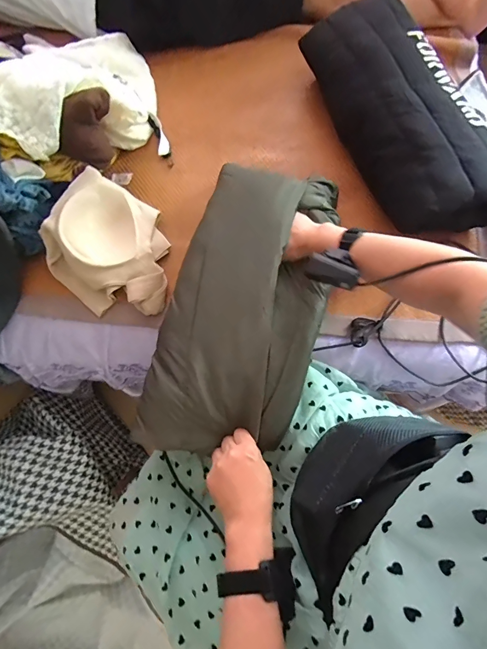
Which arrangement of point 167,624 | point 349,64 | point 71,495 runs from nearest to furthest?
point 167,624 < point 349,64 < point 71,495

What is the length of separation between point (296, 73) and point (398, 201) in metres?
0.37

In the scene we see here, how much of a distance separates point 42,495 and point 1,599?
388mm

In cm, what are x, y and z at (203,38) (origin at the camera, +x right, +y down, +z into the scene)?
(-8.5, -60.9, 74.6)

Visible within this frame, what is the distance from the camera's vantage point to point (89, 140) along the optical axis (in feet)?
1.93

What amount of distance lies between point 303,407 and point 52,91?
60.0 centimetres

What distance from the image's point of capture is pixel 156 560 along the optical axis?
0.52 meters

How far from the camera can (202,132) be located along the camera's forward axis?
0.70 metres

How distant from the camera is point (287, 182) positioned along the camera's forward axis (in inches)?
21.70

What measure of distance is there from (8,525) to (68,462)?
134 mm

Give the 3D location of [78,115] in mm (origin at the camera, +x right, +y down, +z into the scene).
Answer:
(-255, -321, 539)

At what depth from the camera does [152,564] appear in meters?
0.52

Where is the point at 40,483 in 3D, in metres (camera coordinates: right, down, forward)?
(-0.394, 0.309, 0.679)

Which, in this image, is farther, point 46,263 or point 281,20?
point 281,20

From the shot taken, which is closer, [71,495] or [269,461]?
[269,461]

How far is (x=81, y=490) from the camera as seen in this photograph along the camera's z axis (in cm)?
70.5

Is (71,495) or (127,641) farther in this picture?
(127,641)

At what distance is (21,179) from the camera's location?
575 mm

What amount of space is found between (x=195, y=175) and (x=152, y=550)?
653 millimetres

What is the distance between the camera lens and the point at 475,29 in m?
0.82

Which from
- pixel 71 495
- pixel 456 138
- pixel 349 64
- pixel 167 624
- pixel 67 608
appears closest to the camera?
pixel 167 624

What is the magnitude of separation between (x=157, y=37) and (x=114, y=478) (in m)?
1.02

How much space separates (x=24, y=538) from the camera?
2.757 feet
